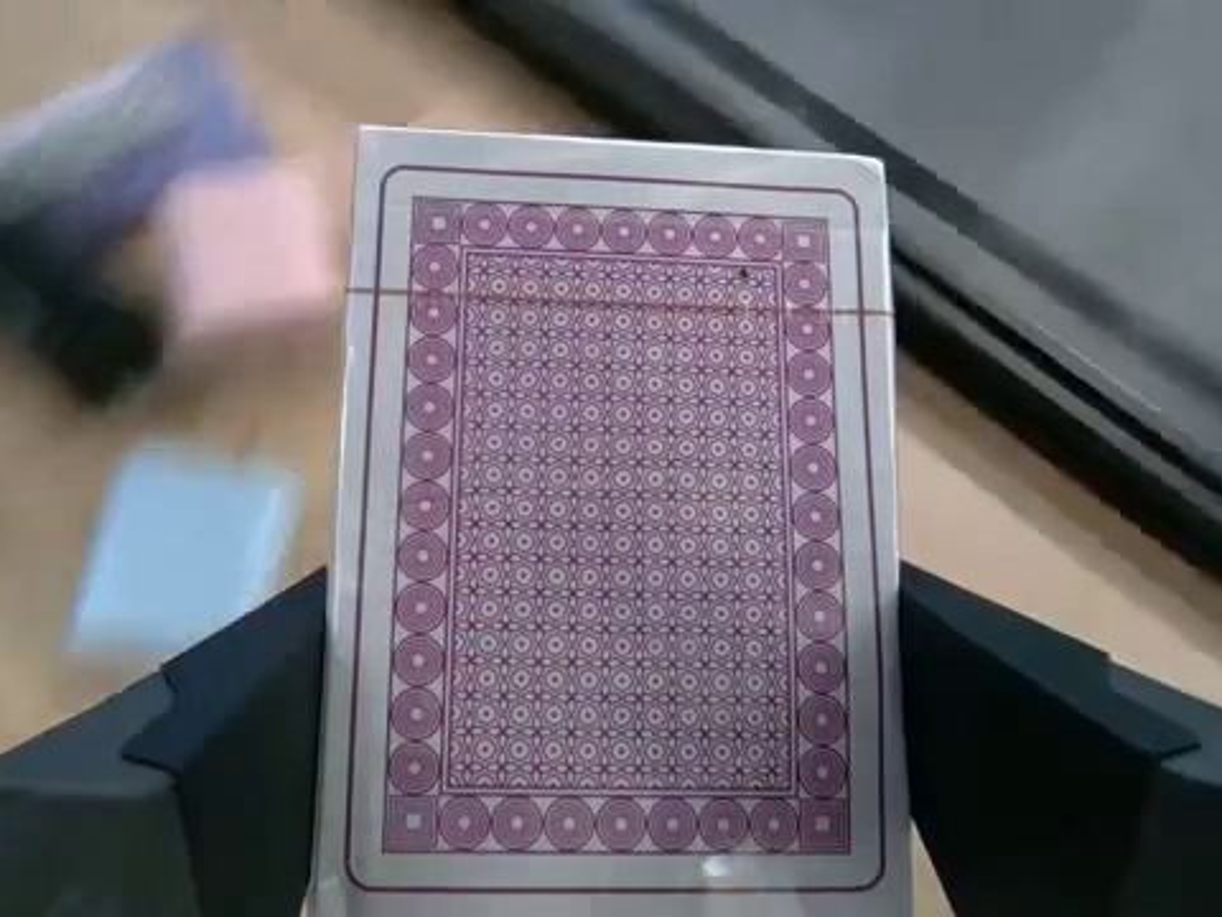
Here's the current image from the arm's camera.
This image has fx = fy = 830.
For a 6 cm opening, is the pink charger narrow enough?
=> Yes.
